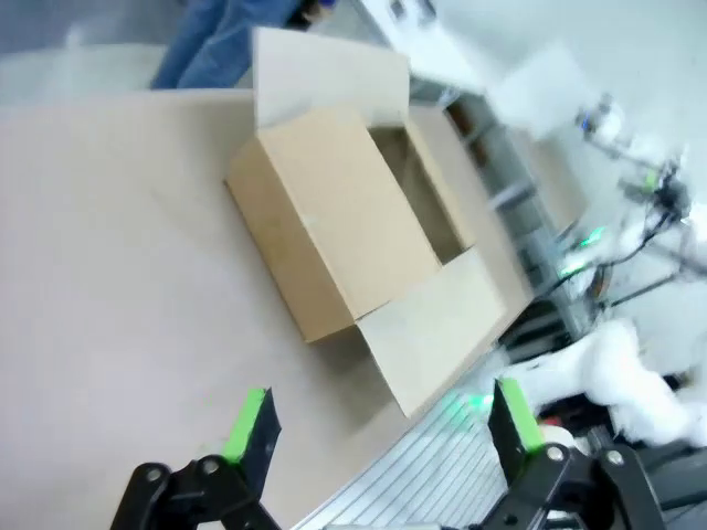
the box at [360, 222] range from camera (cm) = 45.7
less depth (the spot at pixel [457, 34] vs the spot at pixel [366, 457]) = spot at pixel [366, 457]
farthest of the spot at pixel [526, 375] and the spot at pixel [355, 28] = spot at pixel [355, 28]
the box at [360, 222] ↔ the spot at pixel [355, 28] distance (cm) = 187.8
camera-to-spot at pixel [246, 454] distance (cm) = 10.4
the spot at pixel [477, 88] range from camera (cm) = 143.5
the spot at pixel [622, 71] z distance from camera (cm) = 215.7
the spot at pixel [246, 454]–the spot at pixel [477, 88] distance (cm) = 162.8
